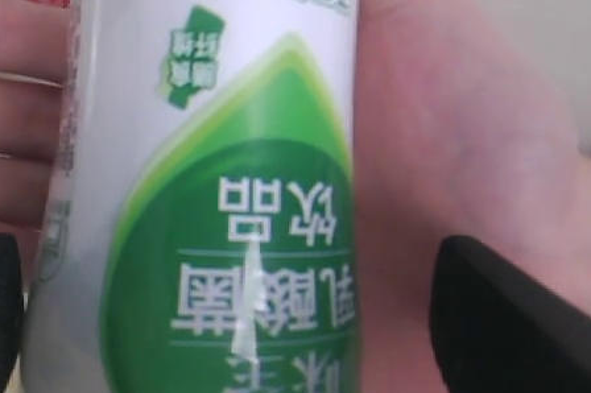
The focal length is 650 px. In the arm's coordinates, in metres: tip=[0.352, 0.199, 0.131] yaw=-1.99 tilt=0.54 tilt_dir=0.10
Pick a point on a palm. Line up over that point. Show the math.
Palm: pixel (466, 114)
Spot straight below the gripper: (234, 283)
Gap right in the image ≈ 0.042 m
Gap up in the image ≈ 0.033 m
Image right, in the arm's axes = (cos(yaw), sin(yaw)) = (cos(-1.99), sin(-1.99)) = (-0.407, -0.913)
Image up, in the arm's axes = (-sin(yaw), cos(yaw)) = (0.913, -0.407)
Move = gap right · image right + gap up · image up = 0.042 · (-0.407, -0.913) + 0.033 · (0.913, -0.407) = (0.013, -0.052) m
New position = tip + move = (0.352, 0.199) + (0.013, -0.052) = (0.365, 0.147) m
Length of the move = √(0.013² + (-0.052)²) = 0.054 m
Lined up before moving (within 0.02 m)? 0.054 ≥ 0.02, so no
